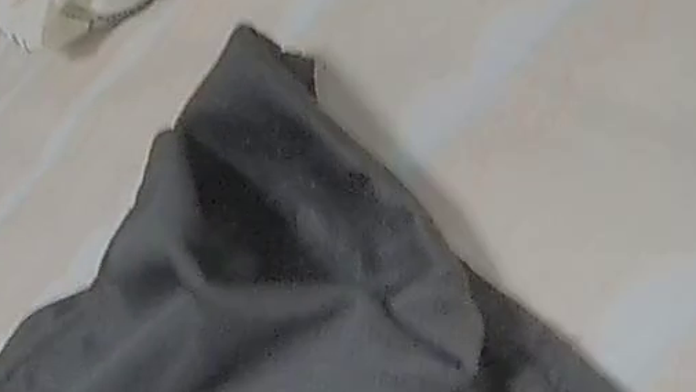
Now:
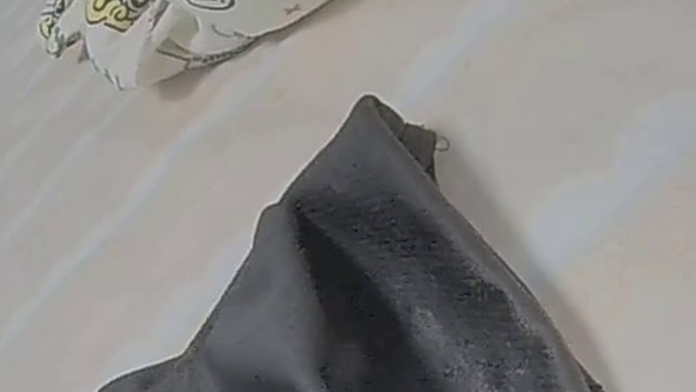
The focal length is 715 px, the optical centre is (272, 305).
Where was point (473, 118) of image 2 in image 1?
[347, 40]
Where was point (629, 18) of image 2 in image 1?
out of view
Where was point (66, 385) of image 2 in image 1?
out of view
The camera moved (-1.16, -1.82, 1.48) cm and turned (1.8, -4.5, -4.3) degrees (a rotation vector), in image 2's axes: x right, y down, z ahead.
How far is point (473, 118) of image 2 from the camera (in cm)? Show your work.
Same point in image 1: (347, 40)
Lens distortion: too large to triangulate
Depth ≈ 19.4 cm
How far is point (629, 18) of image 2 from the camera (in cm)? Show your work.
Same point in image 1: out of view, so can't triangulate
Depth ≈ 17.2 cm
